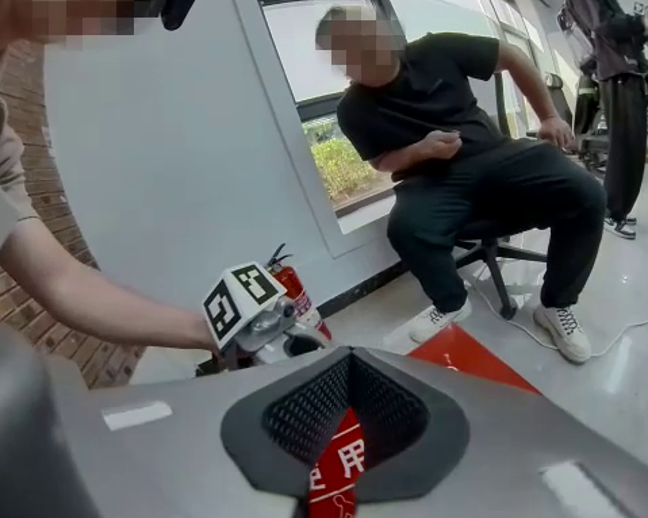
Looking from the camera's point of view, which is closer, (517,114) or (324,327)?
(324,327)

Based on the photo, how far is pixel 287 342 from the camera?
0.233 m

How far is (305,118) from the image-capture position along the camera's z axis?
101.7cm

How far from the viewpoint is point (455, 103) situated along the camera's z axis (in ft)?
1.409

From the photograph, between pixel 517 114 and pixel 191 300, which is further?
pixel 517 114

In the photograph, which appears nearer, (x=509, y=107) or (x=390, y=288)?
(x=390, y=288)

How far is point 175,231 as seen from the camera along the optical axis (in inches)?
31.20

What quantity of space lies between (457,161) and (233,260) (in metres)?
0.942

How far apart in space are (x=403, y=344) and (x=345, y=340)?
0.886 feet

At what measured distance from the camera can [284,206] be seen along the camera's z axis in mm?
876

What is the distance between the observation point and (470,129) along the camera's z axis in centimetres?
44.6

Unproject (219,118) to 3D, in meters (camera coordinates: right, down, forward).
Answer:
(-0.439, -0.557, 0.693)

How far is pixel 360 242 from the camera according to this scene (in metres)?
1.008

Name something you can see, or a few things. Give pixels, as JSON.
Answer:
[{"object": "printed red panel", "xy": [333, 484]}]

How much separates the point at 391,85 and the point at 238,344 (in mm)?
728

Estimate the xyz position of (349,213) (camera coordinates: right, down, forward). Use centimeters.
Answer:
(15.7, -28.8, 124.5)

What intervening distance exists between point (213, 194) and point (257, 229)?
0.238m

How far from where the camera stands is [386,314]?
3.066ft
